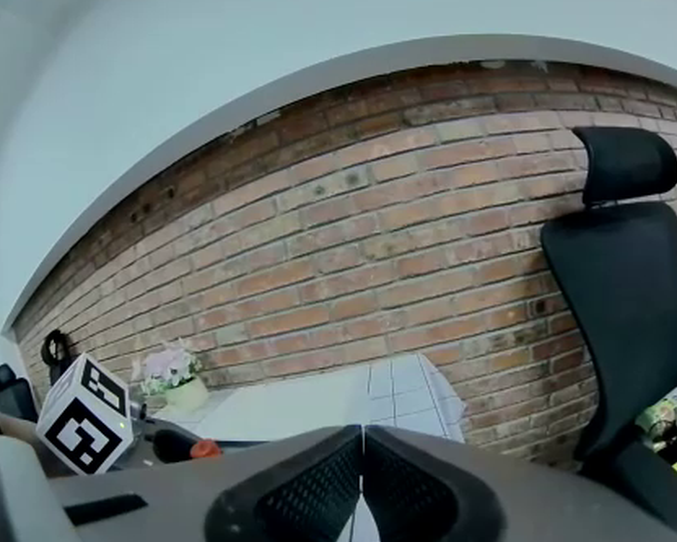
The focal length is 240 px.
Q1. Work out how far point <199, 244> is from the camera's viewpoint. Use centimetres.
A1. 67.7 cm

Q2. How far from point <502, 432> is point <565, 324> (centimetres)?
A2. 36.0 cm

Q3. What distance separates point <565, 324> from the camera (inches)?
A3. 19.2 in

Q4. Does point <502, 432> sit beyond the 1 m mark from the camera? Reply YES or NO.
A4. NO

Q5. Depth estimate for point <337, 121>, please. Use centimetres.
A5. 58.5 cm

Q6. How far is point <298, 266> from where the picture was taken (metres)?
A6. 0.618 m

